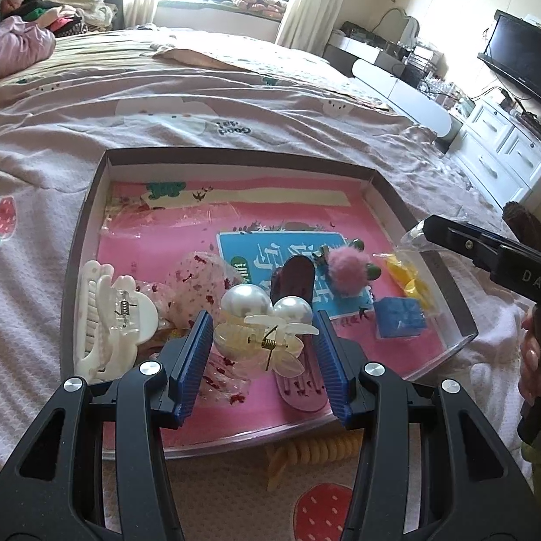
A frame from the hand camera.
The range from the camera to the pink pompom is 19.1 cm.
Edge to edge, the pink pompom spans 2.9 cm.
